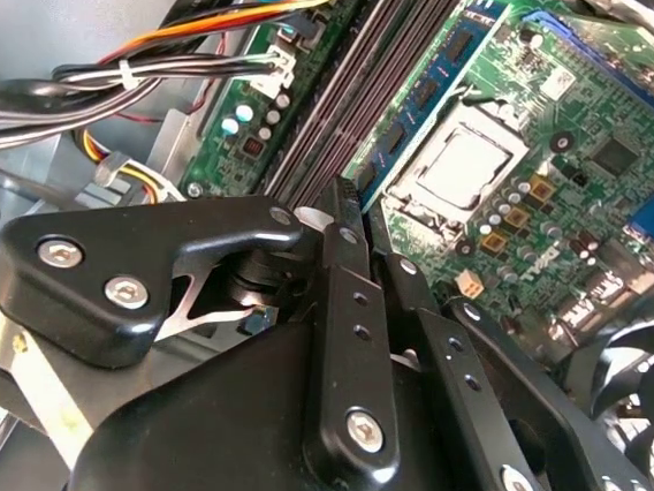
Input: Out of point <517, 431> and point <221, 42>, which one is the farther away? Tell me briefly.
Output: Point <221, 42> is deeper.
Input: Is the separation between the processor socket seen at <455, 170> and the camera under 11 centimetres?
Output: no
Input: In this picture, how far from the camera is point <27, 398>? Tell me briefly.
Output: 7.5 centimetres.
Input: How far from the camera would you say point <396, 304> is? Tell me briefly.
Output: It's roughly 11.4 centimetres from the lens.
